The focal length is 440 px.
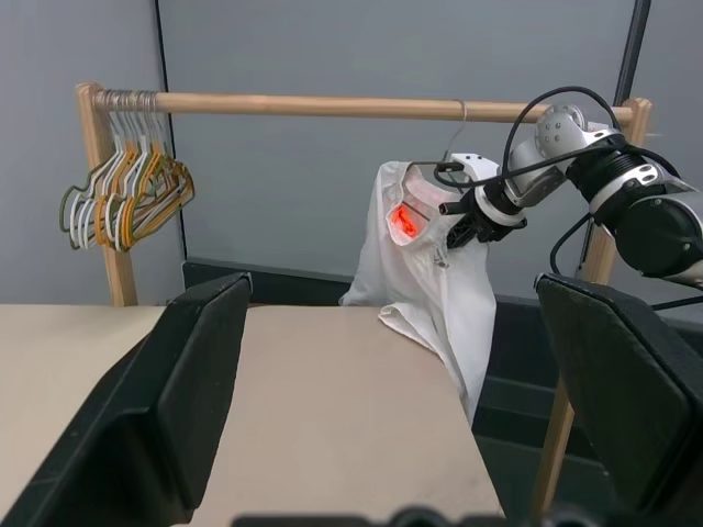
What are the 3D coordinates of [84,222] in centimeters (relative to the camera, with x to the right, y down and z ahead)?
(-33.8, -5.2, 54.5)

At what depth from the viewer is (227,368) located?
3.47 inches

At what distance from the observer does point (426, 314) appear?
62.5 centimetres

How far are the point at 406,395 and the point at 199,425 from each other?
442 mm

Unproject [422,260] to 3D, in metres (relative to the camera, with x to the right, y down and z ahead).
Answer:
(0.103, -0.003, 0.616)

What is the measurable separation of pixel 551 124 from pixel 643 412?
1.383 feet

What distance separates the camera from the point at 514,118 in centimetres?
53.5

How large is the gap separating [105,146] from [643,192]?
67.7 cm

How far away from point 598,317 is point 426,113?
518 mm

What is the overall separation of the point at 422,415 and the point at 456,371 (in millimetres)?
119

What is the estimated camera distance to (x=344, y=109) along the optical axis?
58.4 centimetres

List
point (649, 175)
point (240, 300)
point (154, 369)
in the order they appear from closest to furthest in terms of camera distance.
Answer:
point (154, 369) < point (240, 300) < point (649, 175)

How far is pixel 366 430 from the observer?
432mm

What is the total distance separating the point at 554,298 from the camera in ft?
0.322

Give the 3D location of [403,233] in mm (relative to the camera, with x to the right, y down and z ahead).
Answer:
(79, -44, 635)

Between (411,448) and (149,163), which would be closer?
(411,448)

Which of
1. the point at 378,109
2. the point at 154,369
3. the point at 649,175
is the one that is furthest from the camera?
the point at 378,109

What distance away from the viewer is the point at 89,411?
0.062 metres

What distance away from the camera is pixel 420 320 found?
619 mm

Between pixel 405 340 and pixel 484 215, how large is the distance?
204mm

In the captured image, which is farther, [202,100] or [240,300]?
[202,100]

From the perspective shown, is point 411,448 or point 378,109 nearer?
point 411,448

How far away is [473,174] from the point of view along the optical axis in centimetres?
49.9
